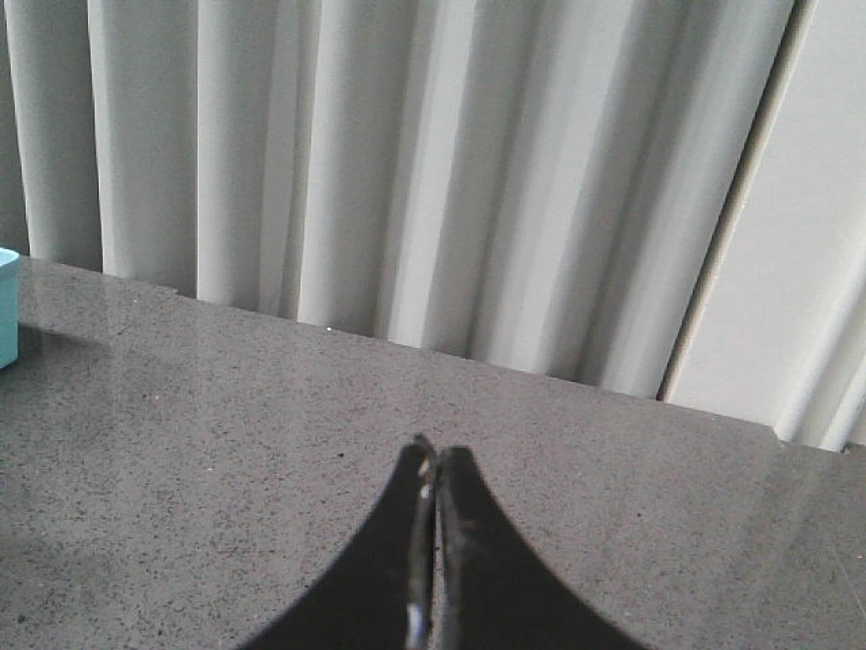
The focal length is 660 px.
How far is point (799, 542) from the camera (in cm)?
54.4
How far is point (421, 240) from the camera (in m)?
0.691
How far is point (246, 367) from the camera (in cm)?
64.9
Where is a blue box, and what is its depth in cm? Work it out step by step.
Position in the image: (7, 309)
Edges: (10, 249), (10, 363)
Size in pixels = 363 - 249 = 114 px
Physical size ≈ 10.1 cm
Distance = focal length × physical size / size in pixels = 660 × 10.1 / 114 = 58.5 cm
